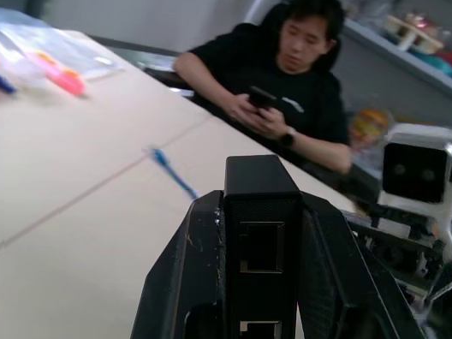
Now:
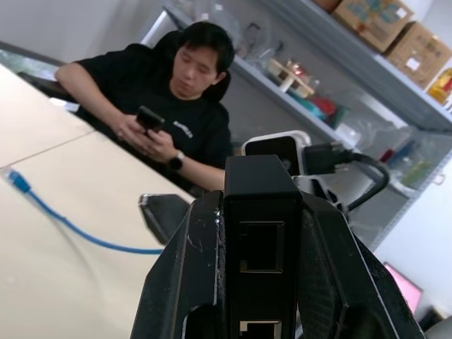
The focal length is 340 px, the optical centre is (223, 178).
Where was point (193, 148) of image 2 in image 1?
[305, 123]
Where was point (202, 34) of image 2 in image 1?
[309, 3]
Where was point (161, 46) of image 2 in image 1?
[267, 22]
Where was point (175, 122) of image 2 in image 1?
[284, 98]
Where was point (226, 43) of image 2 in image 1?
[335, 7]
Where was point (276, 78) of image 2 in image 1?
[395, 36]
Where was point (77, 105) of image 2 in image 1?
[192, 91]
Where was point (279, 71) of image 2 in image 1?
[398, 27]
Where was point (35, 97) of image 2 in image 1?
[160, 90]
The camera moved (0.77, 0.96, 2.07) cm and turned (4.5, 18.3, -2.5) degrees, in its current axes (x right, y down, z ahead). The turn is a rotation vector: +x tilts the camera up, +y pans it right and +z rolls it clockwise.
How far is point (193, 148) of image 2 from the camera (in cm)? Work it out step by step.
Match in image 1: (305, 123)
Lens distortion: small
With the camera's turn undone = (305, 123) rotated by (-4.5, -18.3, 2.5) degrees = (196, 153)
Parallax in y = 153 - 148 = 5 px, too small to triangulate
Depth by eye ≈ 109.6 cm
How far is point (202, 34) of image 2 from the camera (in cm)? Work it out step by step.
Match in image 1: (309, 3)
Lens distortion: small
With the camera's turn undone = (309, 3) rotated by (-4.5, -18.3, 2.5) degrees = (204, 42)
Parallax in y = 42 - 34 = 8 px, too small to triangulate
Depth by eye ≈ 100.8 cm
